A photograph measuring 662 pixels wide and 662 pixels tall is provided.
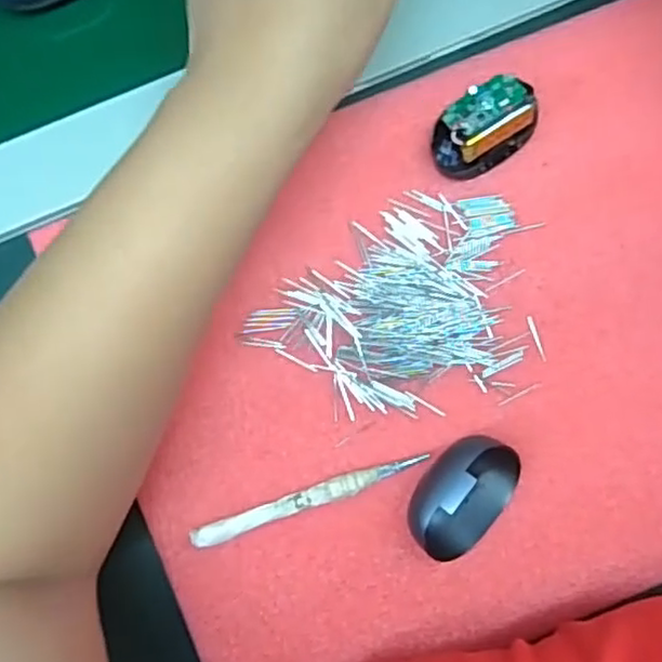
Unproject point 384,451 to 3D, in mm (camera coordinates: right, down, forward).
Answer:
(27, 56, 332)

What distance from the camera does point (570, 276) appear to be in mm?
338

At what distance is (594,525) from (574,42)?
0.228m

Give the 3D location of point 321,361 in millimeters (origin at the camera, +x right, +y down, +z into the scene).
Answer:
(-2, 15, 338)

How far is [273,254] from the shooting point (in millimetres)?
345

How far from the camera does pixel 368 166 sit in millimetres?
345

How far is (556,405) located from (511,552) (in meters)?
0.072

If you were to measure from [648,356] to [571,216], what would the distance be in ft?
0.248

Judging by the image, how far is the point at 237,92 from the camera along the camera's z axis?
10.22 inches

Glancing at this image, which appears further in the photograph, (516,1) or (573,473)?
(516,1)

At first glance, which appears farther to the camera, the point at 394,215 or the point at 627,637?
the point at 394,215

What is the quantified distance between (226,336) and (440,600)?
157 millimetres

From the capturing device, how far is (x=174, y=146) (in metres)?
0.264

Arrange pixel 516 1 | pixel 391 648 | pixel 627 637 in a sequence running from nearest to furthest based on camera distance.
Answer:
pixel 627 637 < pixel 391 648 < pixel 516 1

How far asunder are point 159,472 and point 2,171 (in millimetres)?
159

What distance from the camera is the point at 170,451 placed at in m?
0.336

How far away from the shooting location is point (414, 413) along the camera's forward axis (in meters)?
0.333

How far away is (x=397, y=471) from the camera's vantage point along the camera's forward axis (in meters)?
0.325

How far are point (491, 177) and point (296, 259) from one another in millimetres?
99

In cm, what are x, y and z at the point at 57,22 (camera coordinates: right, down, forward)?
(-23.9, -27.4, 68.3)

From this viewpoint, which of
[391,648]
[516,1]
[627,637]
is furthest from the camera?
[516,1]

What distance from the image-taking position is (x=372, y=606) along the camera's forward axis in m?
0.328

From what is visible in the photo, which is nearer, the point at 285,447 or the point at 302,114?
the point at 302,114
